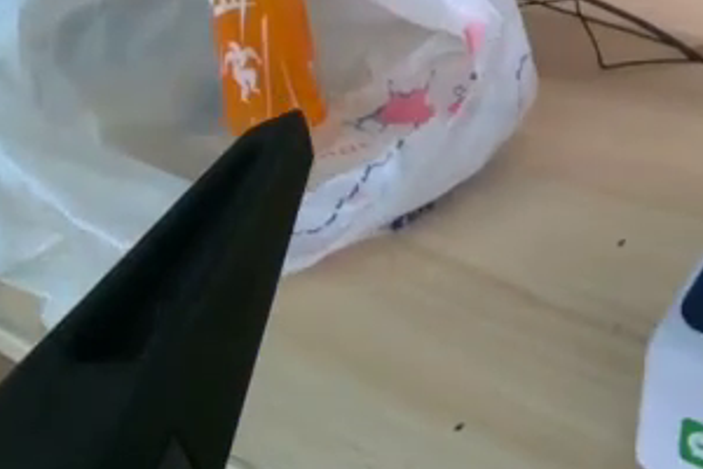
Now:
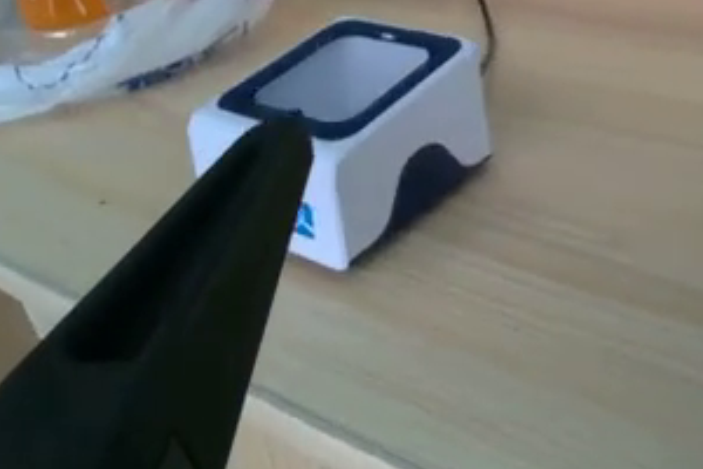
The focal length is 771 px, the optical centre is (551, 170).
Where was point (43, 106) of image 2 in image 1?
[308, 260]
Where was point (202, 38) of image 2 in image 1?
[476, 162]
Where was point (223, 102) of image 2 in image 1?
[685, 312]
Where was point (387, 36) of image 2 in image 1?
out of view
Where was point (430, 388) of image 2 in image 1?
out of view
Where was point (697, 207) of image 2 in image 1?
out of view
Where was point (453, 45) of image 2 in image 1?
out of view
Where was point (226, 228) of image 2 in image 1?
on the gripper
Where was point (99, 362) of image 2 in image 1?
on the gripper
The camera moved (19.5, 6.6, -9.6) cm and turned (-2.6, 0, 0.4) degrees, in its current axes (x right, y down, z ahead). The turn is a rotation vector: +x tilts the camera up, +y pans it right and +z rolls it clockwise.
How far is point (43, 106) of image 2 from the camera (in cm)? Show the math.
Match in image 1: (308, 260)
Lens distortion: small
With the camera's turn undone = (308, 260) rotated by (2.6, 0, -0.4) degrees = (310, 226)
Parallax in x = 310 - 43 = 267 px
Pixels from centre = 310 - 551 = -241 px
Depth = (focal length × move right - pixels from centre × move ahead) / parallax = (771 × 19.5 - (-241) × (-9.6)) / 267 = (15034.5 - 2313.6) / 267 = 12720.9 / 267 = 47.6 cm
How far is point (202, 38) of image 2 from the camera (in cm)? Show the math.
Match in image 1: (476, 162)
Lens distortion: small
With the camera's turn undone = (476, 162) rotated by (2.6, 0, -0.4) degrees = (476, 127)
Parallax in x = 476 - 202 = 274 px
Pixels from centre = 476 - 551 = -75 px
Depth = (focal length × move right - pixels from centre × move ahead) / parallax = (771 × 19.5 - (-75) × (-9.6)) / 274 = (15034.5 - 720) / 274 = 14314.5 / 274 = 52.2 cm
